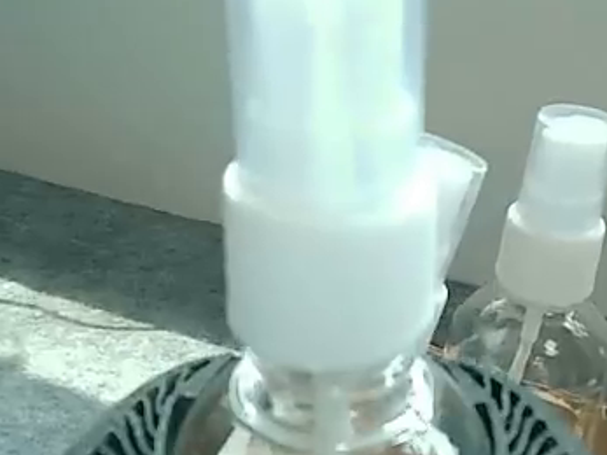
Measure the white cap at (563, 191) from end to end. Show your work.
True size: about 4.4 cm
Opposite edges: (538, 303), (583, 107)
Apparent size = sqrt((583 - 538)^2 + (303 - 107)^2) = 201 px
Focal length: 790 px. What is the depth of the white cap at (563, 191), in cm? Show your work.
Depth = focal length * true size / apparent size = 790 * 4.4 / 201 = 17.3 cm
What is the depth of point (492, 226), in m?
0.381
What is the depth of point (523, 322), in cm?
18.4
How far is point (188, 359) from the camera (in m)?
0.320
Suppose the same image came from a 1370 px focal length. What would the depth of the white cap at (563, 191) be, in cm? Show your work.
Depth = focal length * true size / apparent size = 1370 * 4.4 / 201 = 30.0 cm
